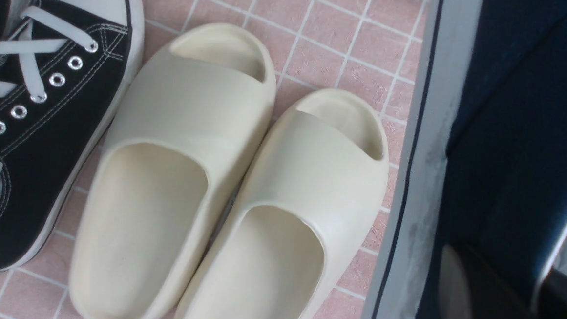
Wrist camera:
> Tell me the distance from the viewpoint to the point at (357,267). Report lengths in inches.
About 14.8 inches.
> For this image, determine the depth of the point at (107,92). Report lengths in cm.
The depth is 36.1 centimeters.
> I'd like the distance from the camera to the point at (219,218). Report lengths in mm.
378 millimeters or so.
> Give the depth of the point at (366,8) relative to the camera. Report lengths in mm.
Roughly 408 millimeters from the viewpoint.
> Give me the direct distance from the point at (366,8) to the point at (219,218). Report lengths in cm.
Around 23.1 centimeters.
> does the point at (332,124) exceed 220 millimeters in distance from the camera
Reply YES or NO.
YES.
